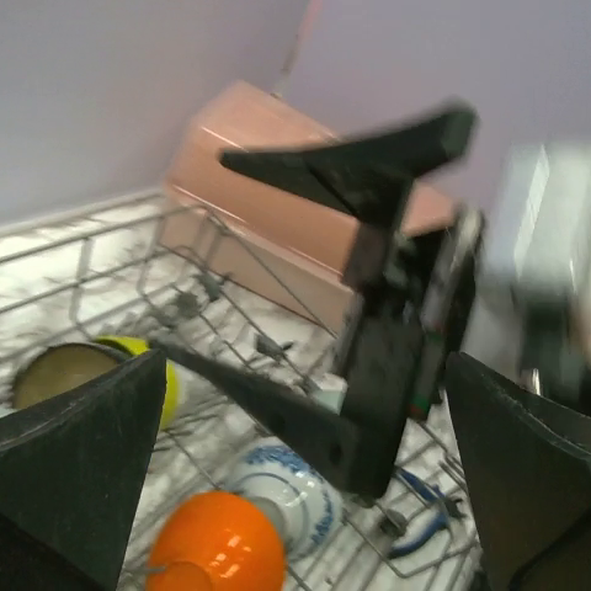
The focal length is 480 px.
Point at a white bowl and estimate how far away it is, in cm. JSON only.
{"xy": [271, 477], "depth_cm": 42.2}
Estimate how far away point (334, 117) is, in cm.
84.4
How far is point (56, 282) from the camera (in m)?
0.598
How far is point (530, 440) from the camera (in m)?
0.088
